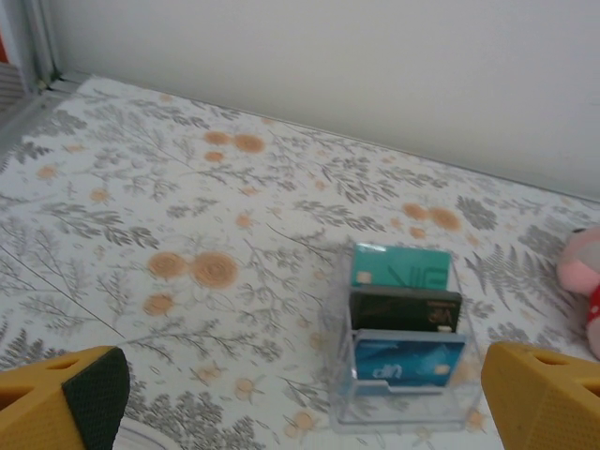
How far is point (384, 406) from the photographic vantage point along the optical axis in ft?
0.911

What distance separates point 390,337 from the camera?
0.255m

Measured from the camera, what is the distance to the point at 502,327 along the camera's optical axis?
36.1 centimetres

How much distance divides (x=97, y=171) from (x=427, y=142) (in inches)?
18.99

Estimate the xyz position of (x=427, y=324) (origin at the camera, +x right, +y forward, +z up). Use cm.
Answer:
(10.1, 28.2, -7.6)

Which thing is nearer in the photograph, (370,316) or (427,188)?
(370,316)

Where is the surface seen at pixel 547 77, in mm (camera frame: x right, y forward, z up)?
(355, 517, 210)

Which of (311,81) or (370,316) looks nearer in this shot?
(370,316)

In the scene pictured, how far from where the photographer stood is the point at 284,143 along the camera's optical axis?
49.0cm

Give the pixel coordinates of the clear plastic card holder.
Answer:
(404, 411)

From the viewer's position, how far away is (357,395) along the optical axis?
0.895 ft

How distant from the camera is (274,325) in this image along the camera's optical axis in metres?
0.304

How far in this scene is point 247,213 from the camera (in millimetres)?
385

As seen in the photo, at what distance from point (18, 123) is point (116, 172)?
0.150 meters

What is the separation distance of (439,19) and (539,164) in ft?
1.029

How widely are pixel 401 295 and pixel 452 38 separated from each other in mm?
395

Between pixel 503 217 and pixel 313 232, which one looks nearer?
pixel 313 232

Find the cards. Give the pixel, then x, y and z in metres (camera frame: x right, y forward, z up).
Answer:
(399, 273), at (0.084, 0.297, -0.039)

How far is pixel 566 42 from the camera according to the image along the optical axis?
48.4 centimetres
